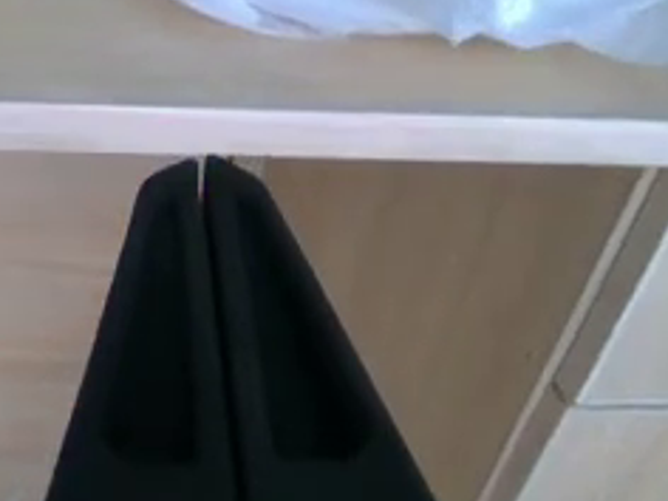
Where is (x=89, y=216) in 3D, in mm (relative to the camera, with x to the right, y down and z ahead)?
(-249, -33, 888)

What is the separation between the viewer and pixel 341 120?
28.5cm

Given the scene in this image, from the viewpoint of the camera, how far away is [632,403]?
0.442 meters

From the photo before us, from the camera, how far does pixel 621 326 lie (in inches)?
16.14

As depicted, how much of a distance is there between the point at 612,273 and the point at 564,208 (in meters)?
0.038

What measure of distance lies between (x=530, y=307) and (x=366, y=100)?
0.192 meters

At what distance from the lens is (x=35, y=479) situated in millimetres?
1114

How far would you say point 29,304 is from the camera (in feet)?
3.073

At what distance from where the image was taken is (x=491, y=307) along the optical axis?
0.489m

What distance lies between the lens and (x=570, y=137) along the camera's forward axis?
302mm

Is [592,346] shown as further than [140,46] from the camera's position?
Yes

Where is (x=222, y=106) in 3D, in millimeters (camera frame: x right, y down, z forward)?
(-35, -44, 277)

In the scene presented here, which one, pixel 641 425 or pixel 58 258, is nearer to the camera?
pixel 641 425

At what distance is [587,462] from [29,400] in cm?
74.2

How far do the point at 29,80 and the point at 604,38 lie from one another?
0.189 m

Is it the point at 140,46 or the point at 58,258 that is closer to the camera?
the point at 140,46

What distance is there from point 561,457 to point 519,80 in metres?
0.204

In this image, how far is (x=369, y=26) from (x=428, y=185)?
22.8 cm

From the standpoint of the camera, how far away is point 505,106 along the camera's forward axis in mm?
305

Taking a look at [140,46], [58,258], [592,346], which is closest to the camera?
[140,46]

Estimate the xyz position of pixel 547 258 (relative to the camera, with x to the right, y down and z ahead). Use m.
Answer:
(0.092, 0.004, 0.443)

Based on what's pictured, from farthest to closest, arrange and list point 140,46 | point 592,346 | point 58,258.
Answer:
point 58,258 → point 592,346 → point 140,46

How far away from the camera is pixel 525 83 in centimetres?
32.2
